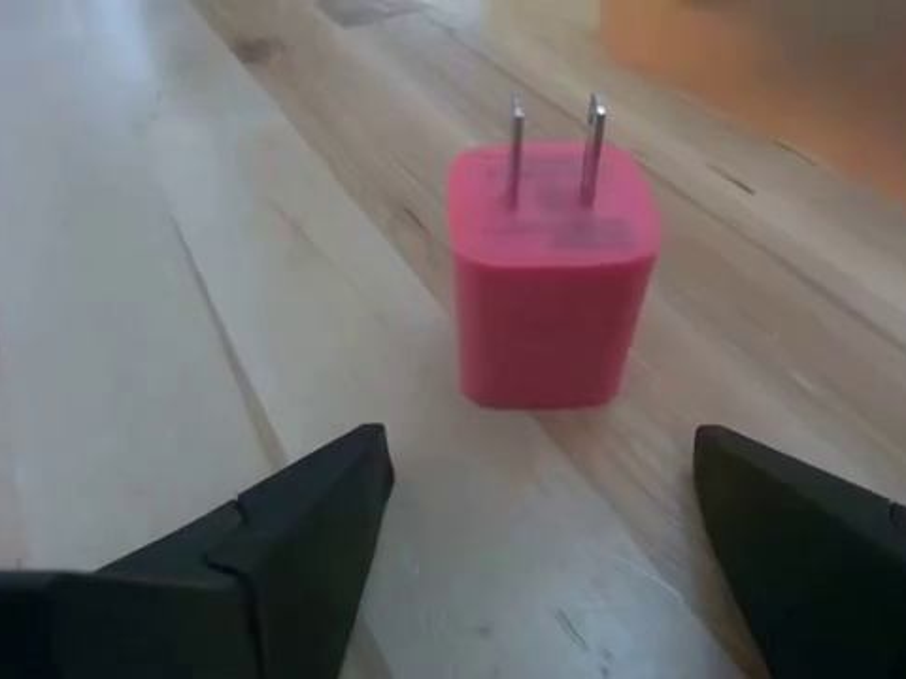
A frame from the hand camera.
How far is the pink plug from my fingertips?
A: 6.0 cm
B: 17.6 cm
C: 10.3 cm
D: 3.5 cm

D

